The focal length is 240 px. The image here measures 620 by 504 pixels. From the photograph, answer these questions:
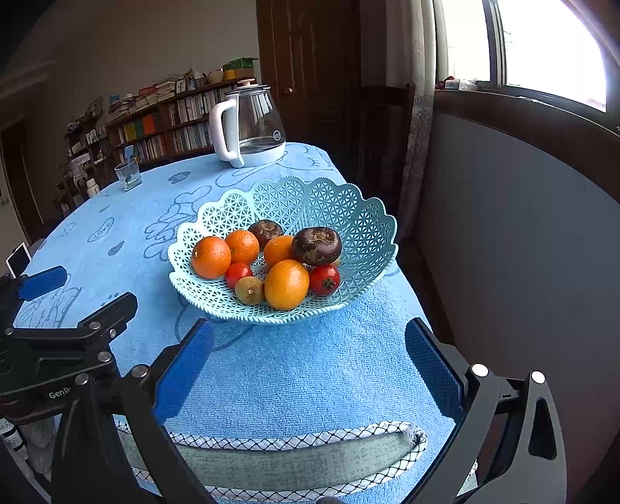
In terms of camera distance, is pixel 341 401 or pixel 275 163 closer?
pixel 341 401

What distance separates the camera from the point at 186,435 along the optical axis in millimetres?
108

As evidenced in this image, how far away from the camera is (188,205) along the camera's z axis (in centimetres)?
37.6

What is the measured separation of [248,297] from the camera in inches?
7.74

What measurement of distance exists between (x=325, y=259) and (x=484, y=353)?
2.329 ft

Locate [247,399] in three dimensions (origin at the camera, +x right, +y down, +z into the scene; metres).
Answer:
(-0.040, 0.097, 0.134)

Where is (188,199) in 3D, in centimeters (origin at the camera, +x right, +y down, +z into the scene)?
(-22.0, -10.0, 39.2)

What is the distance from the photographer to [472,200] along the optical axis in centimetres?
65.1

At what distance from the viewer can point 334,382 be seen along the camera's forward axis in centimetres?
14.3

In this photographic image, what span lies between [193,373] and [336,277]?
0.472 feet

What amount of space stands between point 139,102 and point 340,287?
93.56 inches

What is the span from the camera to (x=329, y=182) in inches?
11.10

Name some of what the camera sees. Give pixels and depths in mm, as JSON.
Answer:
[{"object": "pale blue lattice basket", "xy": [349, 217], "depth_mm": 267}]

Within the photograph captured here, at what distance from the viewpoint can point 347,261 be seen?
0.241 metres

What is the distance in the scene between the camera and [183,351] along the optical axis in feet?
0.256

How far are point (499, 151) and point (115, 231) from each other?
0.953 metres

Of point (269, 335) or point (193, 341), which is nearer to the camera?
point (193, 341)
